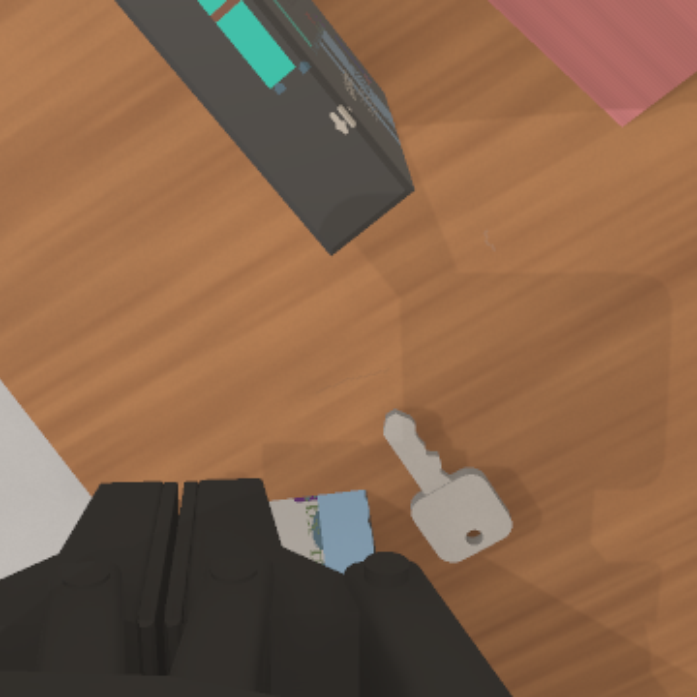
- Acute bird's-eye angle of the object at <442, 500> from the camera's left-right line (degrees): 57
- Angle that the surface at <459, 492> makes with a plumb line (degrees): 89
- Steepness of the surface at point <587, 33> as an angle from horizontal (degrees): 32
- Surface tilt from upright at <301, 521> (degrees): 56
